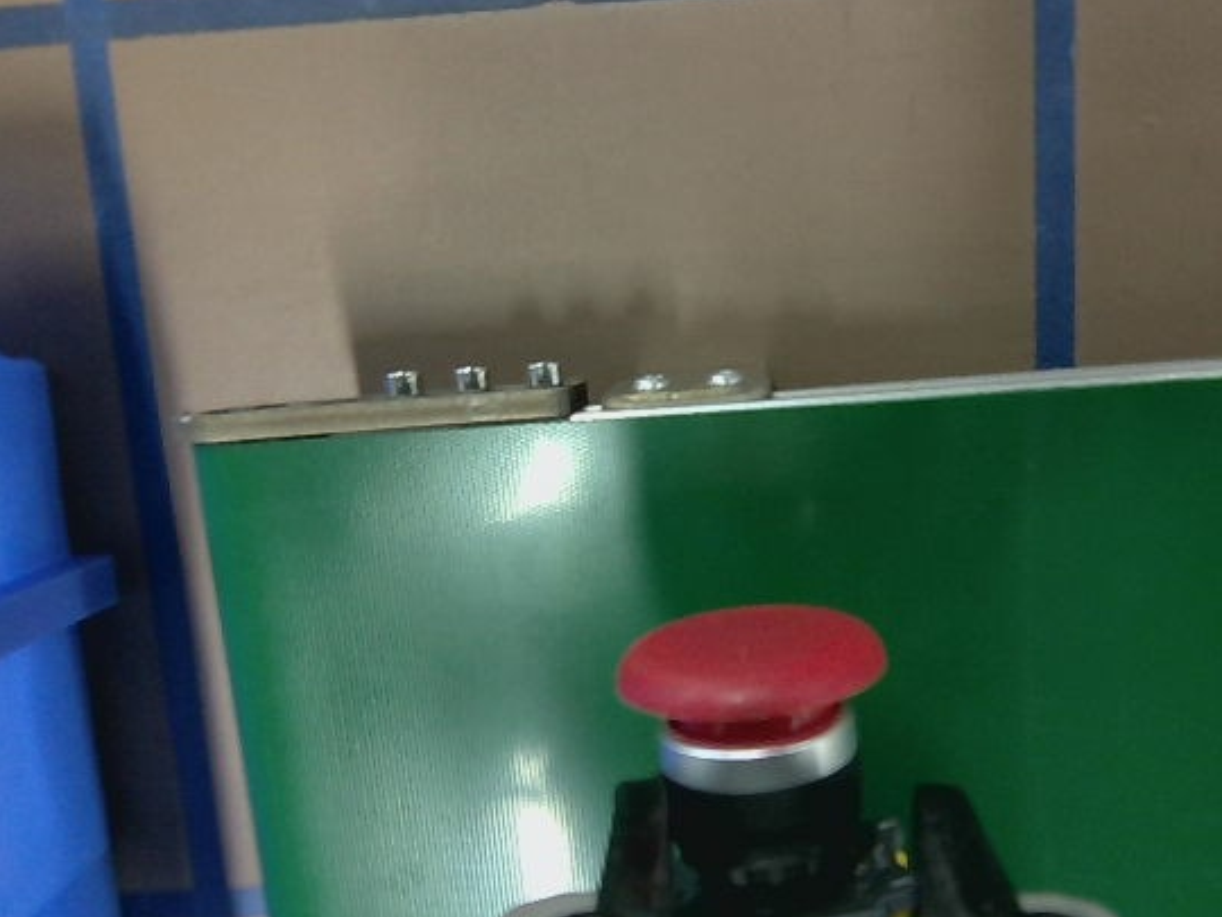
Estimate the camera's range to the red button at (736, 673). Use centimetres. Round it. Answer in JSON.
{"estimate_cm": 16}

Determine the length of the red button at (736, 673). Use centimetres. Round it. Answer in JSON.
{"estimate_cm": 4}

